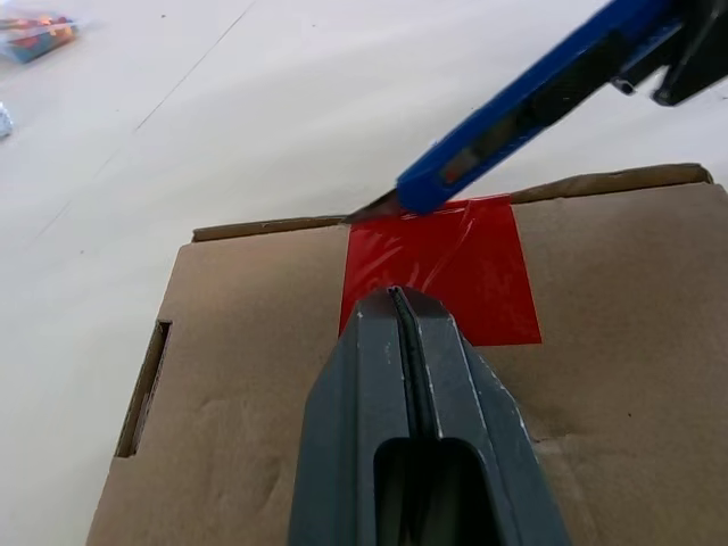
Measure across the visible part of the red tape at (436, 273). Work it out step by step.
Physical size: about 4.3 cm
Edges: (345, 278), (525, 269)
Size in pixels = sqrt((525 - 345)^2 + (278 - 269)^2) = 180 px
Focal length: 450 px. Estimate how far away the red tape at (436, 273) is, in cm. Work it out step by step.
Depth = focal length * physical size / size in pixels = 450 * 4.3 / 180 = 10.8 cm
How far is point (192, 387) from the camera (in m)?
0.103
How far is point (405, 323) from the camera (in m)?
0.073
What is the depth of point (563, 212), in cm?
11.3
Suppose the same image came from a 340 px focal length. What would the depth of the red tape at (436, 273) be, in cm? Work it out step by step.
Depth = focal length * physical size / size in pixels = 340 * 4.3 / 180 = 8.1 cm
